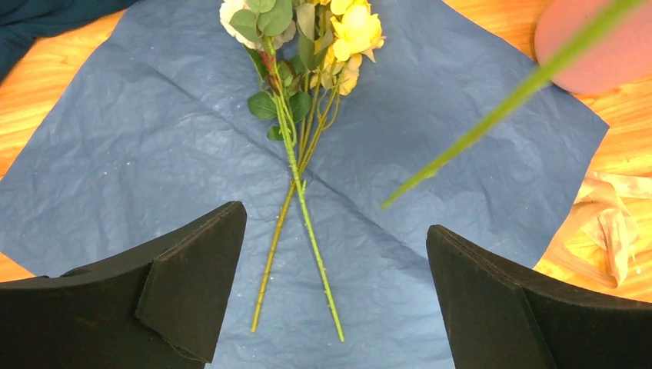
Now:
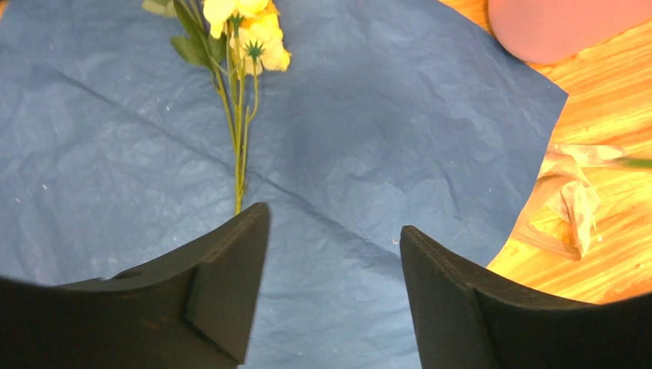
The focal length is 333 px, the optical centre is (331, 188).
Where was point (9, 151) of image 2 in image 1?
[105, 131]
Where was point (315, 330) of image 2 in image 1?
[346, 324]
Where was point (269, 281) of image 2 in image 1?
[307, 271]
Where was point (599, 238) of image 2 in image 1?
[637, 270]
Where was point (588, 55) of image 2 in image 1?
[631, 91]
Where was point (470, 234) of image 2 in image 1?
[504, 249]
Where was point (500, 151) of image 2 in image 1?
[539, 172]
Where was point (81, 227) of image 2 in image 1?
[152, 201]
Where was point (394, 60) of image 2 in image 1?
[442, 80]
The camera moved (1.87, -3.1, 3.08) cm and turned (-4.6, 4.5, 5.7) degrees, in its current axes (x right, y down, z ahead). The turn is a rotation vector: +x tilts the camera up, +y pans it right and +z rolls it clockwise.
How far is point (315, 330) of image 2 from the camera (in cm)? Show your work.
Same point in image 1: (346, 324)
Lens distortion: small
Corrected for the turn = (346, 324) rotated by (4.6, -4.5, -5.7) degrees = (332, 293)
Disparity in y = 293 − 330 = -37 px
Pixels from centre = 293 − 188 = 105 px
Depth = (focal length × move down − pixels from centre × move ahead) ÷ disparity = (333 × (-3.1) − 105 × 3.08) ÷ (-37) = (-1032.3 − 323.4) ÷ (-37) = -1355.7 ÷ (-37) = 36.6 cm
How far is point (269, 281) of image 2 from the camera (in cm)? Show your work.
Same point in image 1: (307, 271)
Lens distortion: small
Corrected for the turn = (307, 271) rotated by (4.6, -4.5, -5.7) degrees = (288, 247)
Disparity in y = 247 − 281 = -34 px
Pixels from centre = 247 − 188 = 59 px
Depth = (focal length × move down − pixels from centre × move ahead) ÷ disparity = (333 × (-3.1) − 59 × 3.08) ÷ (-34) = (-1032.3 − 181.72) ÷ (-34) = -1214.02 ÷ (-34) = 35.7 cm
